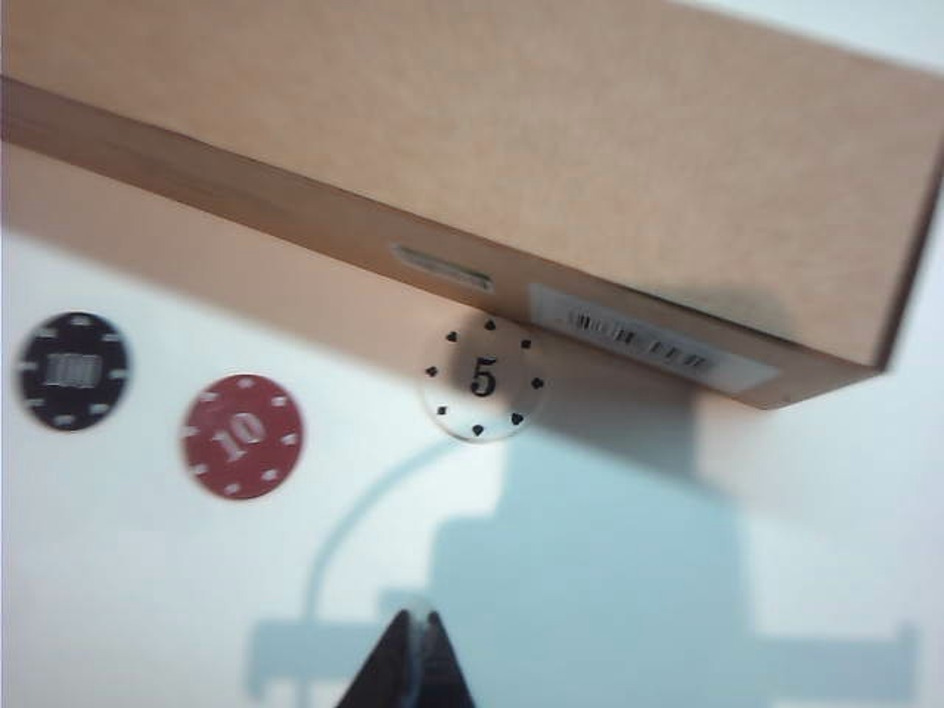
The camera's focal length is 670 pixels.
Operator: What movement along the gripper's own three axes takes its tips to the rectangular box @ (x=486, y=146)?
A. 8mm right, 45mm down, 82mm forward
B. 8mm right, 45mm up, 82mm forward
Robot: B
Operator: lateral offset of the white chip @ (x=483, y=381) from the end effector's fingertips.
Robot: 7mm right.
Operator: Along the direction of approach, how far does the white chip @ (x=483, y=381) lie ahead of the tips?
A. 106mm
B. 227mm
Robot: A
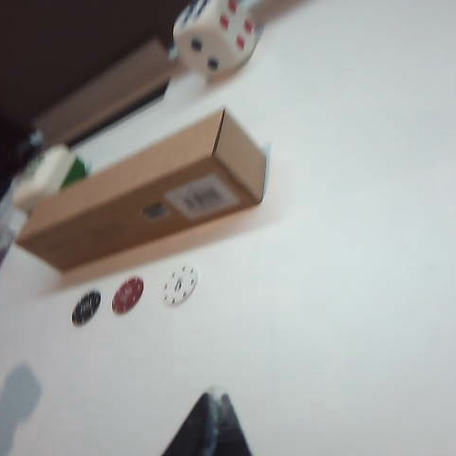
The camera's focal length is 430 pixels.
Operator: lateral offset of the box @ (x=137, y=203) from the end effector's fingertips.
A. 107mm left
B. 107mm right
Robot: A
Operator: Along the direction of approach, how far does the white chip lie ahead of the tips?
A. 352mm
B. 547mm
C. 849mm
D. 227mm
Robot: D
